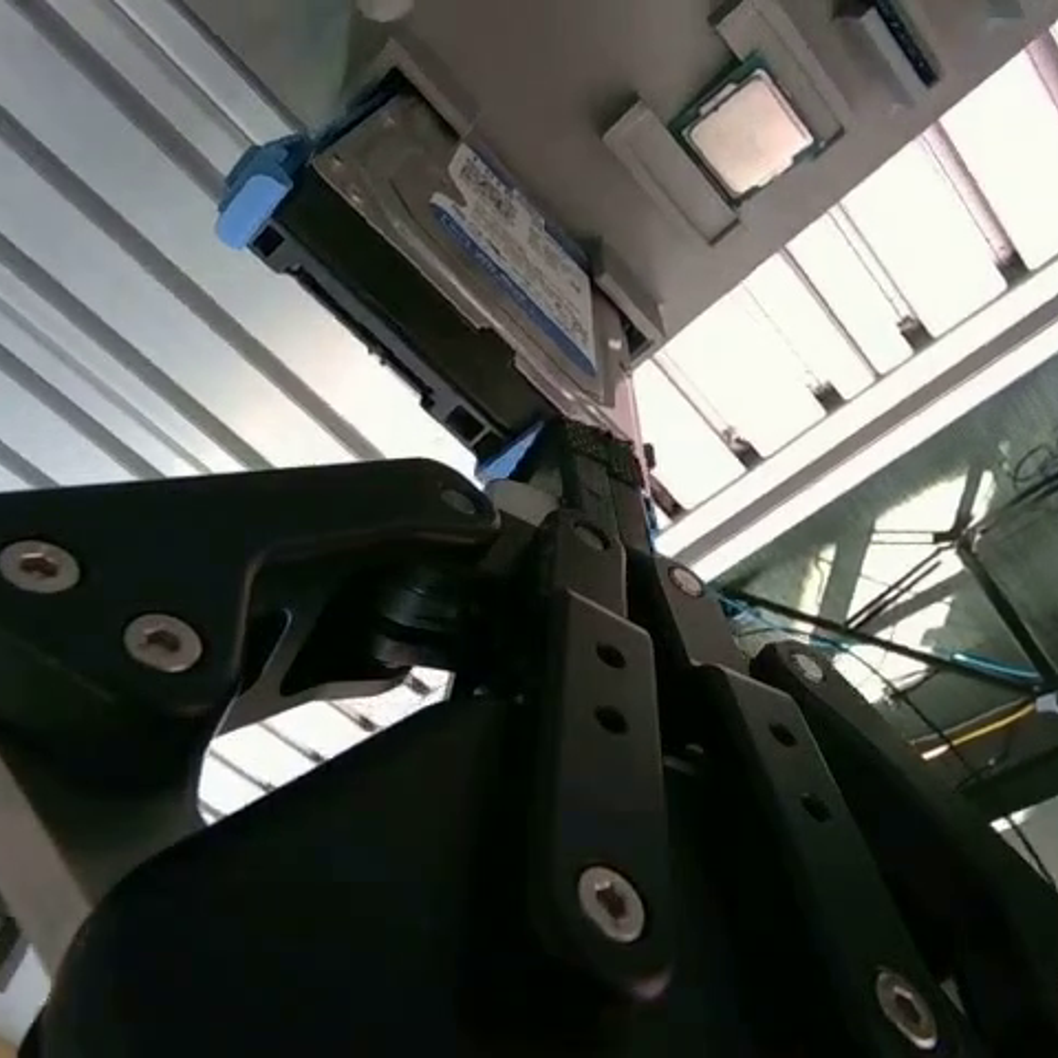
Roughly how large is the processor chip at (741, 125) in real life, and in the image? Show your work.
Actual span ≈ 3.3 cm
Edge pixels: (718, 94), (777, 176)
Span in pixels = √((777 − 718)² + (176 − 94)²) = 101 px
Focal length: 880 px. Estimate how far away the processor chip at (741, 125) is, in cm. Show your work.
Distance from the camera = focal length × actual span ÷ span in pixels = 880 × 3.3 ÷ 101 = 28.8 cm
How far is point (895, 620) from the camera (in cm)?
145.3
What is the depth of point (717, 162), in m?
0.29
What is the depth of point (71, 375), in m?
0.36
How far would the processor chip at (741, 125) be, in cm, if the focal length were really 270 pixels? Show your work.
Distance from the camera = focal length × actual span ÷ span in pixels = 270 × 3.3 ÷ 101 = 8.8 cm
